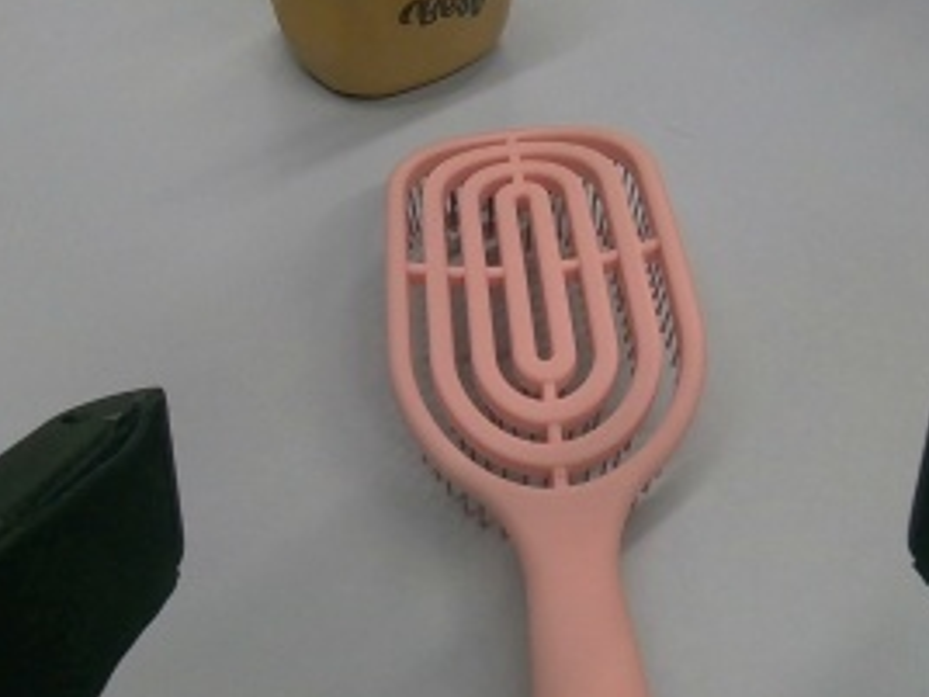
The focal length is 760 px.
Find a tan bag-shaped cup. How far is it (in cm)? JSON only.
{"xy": [389, 15], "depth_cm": 23.7}
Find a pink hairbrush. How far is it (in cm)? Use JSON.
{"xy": [549, 358], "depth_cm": 17.6}
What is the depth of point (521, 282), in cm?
18.3
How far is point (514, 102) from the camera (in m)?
0.270
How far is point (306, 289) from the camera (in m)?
0.221
